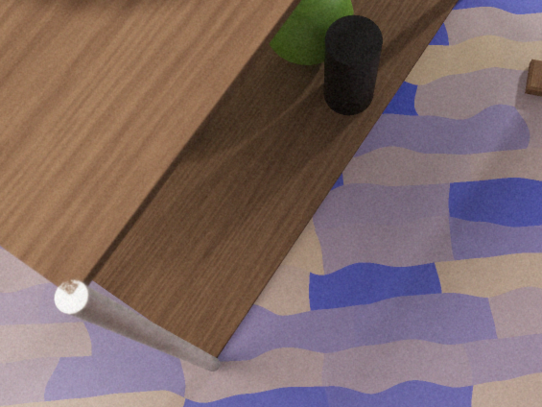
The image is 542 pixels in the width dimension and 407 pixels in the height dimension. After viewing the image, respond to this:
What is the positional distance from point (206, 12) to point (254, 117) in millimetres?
323

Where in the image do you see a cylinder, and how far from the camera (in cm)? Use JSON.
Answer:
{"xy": [351, 63], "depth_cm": 48.8}

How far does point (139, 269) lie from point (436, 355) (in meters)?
0.250

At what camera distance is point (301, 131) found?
1.859 ft

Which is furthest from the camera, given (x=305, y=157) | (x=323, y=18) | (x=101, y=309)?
(x=305, y=157)

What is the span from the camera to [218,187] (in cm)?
55.6

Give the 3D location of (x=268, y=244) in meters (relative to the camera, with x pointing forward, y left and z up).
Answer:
(0.537, 0.002, -0.034)

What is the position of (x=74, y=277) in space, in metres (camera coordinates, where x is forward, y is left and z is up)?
(0.222, 0.067, -0.025)

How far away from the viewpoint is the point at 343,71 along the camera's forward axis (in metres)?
0.499

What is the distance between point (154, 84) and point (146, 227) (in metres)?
0.319

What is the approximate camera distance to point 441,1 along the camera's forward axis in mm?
598

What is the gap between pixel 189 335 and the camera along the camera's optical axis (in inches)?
20.40

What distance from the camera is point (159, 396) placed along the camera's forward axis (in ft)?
1.678

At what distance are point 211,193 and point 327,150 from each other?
10.7cm

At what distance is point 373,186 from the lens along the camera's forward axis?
1.815 ft

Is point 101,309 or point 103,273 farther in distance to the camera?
point 103,273

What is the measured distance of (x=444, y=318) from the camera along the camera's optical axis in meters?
0.515
